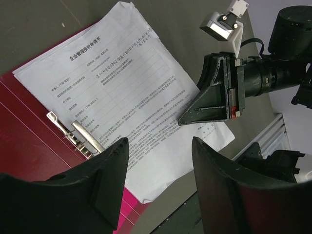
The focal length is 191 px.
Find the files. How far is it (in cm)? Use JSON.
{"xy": [127, 83], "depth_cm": 35.3}
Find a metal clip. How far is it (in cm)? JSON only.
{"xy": [73, 134], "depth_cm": 29.4}
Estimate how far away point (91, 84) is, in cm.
31.6
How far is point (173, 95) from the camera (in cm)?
41.4
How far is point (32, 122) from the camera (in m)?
0.267
